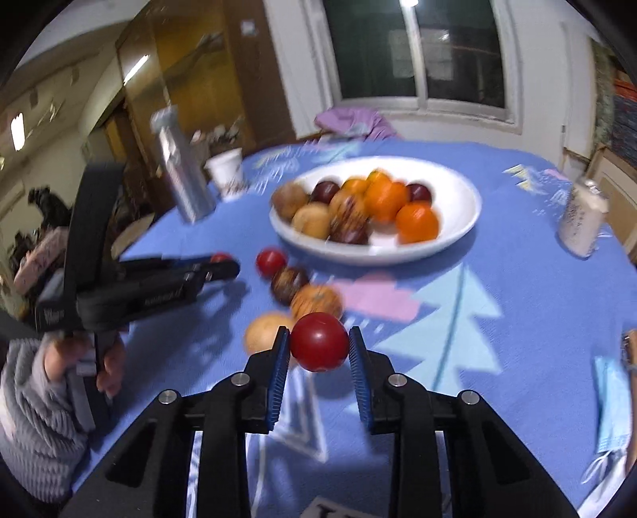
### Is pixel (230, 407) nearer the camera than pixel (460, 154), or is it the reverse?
pixel (230, 407)

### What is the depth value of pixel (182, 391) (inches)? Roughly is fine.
7 inches

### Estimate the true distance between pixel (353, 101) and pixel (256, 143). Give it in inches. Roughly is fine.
27 inches

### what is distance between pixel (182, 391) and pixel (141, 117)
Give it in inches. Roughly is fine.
82 inches

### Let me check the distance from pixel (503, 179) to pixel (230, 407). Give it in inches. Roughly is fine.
19 inches

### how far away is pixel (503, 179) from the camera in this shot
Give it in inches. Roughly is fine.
13 inches

